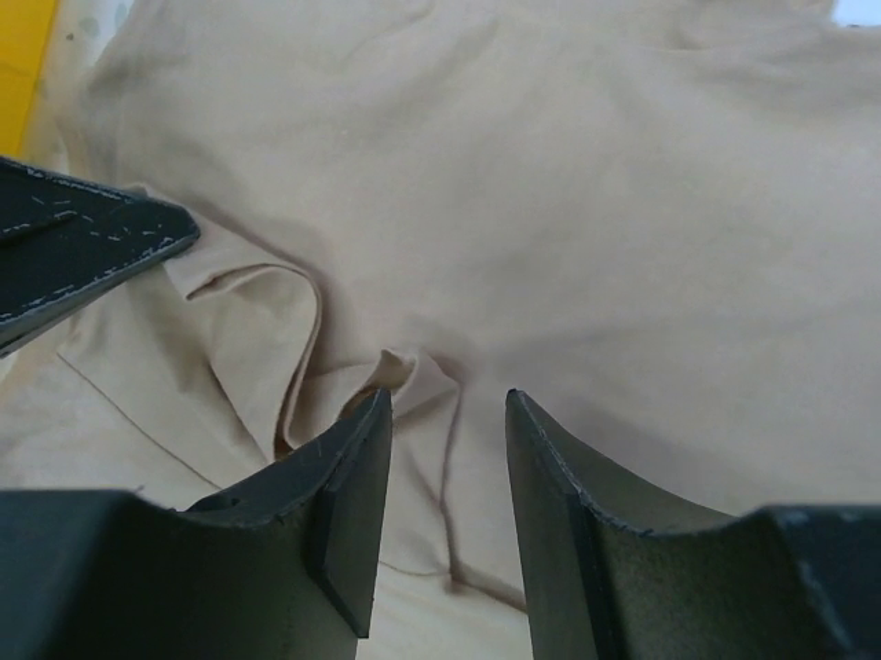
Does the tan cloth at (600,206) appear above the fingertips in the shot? Yes.
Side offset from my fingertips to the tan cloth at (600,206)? Right 2 inches.
